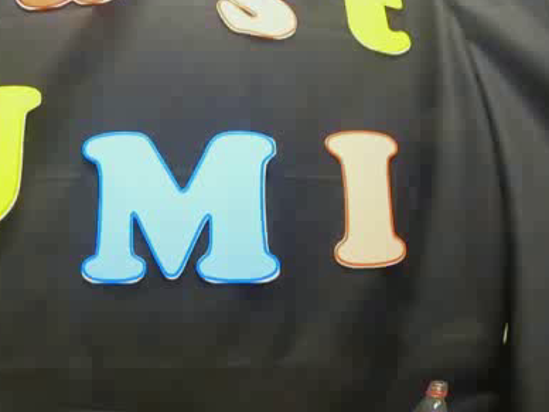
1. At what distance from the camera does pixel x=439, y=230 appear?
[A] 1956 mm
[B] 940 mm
B
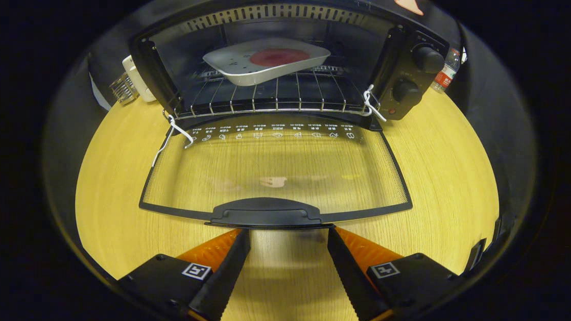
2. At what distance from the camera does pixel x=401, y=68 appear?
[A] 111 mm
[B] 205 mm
A
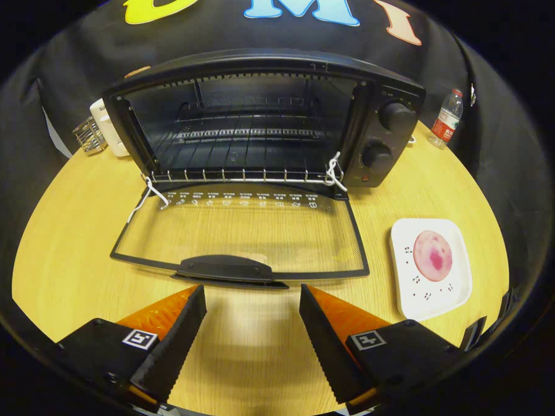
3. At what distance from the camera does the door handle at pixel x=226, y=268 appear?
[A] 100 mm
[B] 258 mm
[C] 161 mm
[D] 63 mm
C
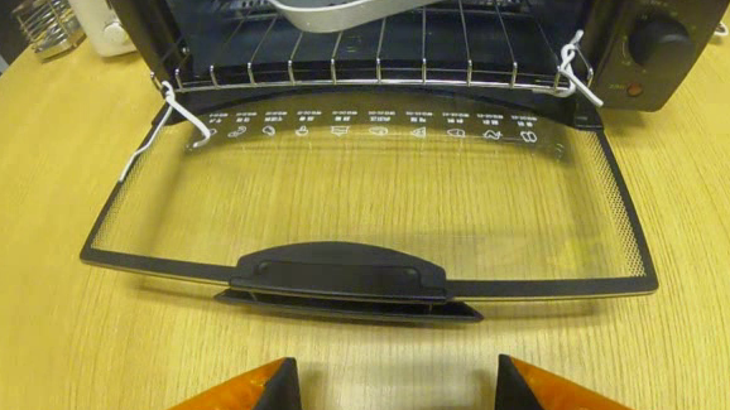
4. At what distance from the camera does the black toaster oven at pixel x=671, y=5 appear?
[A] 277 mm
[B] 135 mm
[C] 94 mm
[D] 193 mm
B
